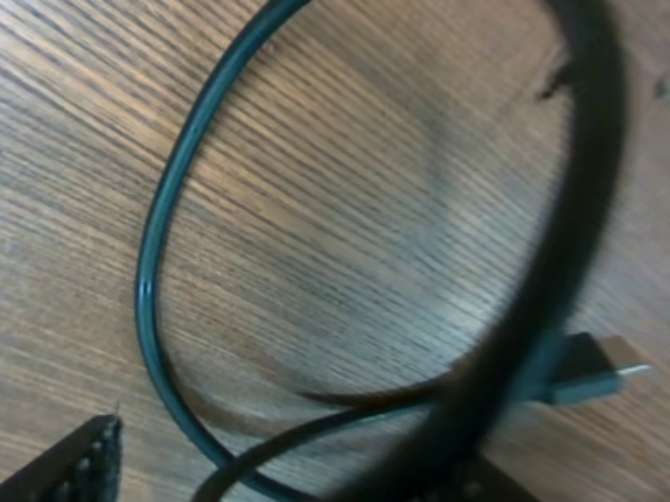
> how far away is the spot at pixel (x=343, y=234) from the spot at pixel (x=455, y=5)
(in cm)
6.6 cm
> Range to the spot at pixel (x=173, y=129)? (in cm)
12.8 cm
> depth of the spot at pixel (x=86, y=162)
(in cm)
12.4 cm
